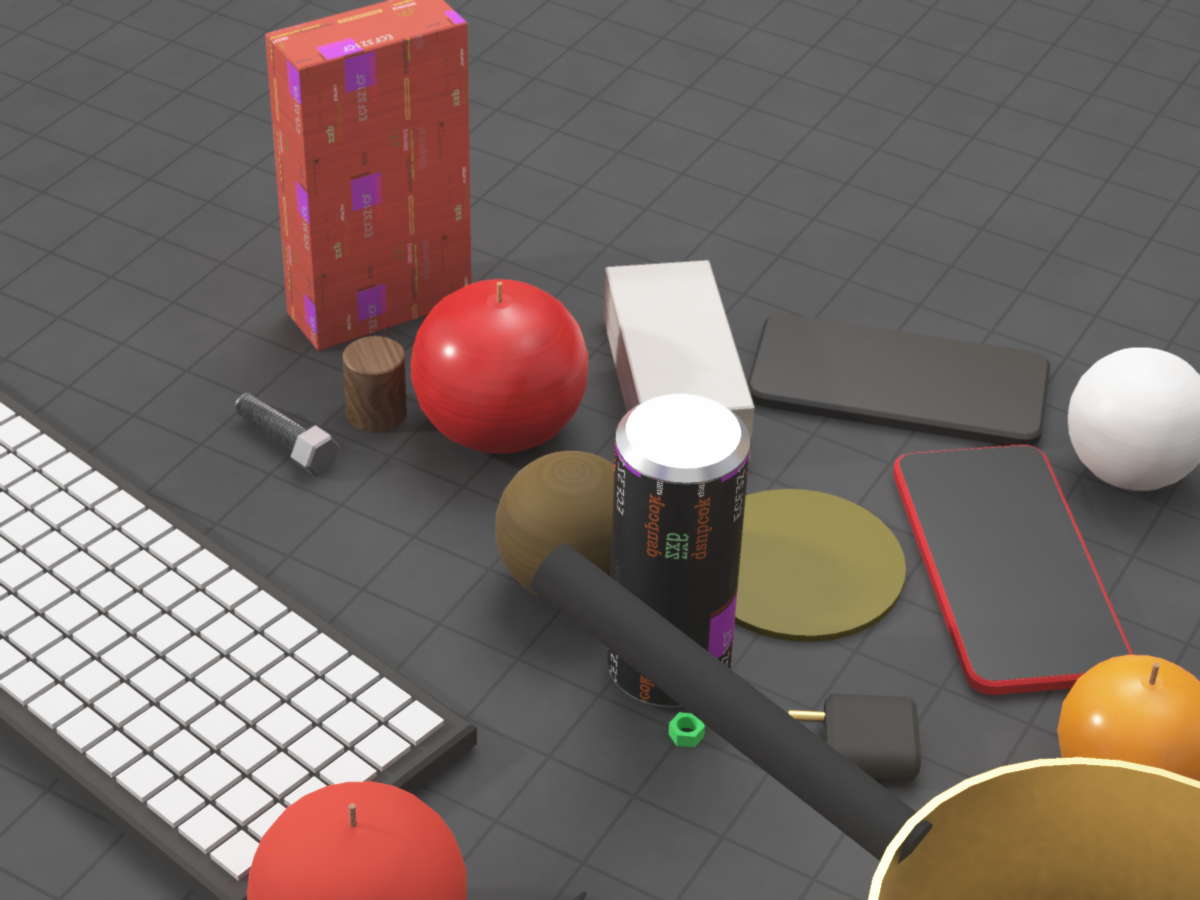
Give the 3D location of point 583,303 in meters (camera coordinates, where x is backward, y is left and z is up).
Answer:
(-1.195, 0.009, 0.076)

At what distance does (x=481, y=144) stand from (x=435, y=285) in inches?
6.29

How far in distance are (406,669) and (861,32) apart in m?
0.595

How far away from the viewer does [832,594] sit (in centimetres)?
102.9

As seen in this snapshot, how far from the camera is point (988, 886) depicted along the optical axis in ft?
2.852

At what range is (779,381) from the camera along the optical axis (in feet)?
3.729

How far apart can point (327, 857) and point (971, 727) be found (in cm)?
29.7

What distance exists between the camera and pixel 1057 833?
0.857 m

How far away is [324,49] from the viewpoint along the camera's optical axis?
3.496 ft

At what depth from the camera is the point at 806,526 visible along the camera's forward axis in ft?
3.487

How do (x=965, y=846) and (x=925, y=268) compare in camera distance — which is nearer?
(x=965, y=846)

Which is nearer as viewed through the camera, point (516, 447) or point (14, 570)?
point (14, 570)

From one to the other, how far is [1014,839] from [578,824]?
0.178 metres

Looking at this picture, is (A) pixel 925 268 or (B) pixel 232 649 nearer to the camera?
(B) pixel 232 649

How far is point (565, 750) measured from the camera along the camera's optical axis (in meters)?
0.960

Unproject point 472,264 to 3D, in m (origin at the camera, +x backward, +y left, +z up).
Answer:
(-1.218, 0.067, 0.098)

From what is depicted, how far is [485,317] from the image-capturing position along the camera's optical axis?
1059mm
